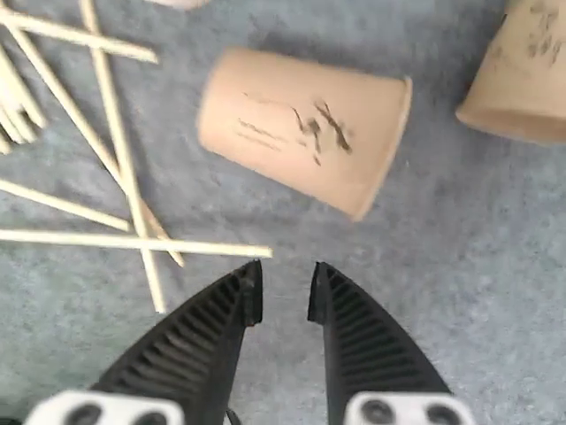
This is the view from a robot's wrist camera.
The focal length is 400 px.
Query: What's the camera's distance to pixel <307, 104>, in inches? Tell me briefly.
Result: The camera is separated from pixel <307, 104> by 6.5 inches.
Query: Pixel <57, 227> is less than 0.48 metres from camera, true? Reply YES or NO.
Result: YES.
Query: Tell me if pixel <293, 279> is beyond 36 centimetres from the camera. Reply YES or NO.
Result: NO.
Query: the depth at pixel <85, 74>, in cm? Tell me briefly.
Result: Pixel <85, 74> appears at a camera distance of 21.8 centimetres.
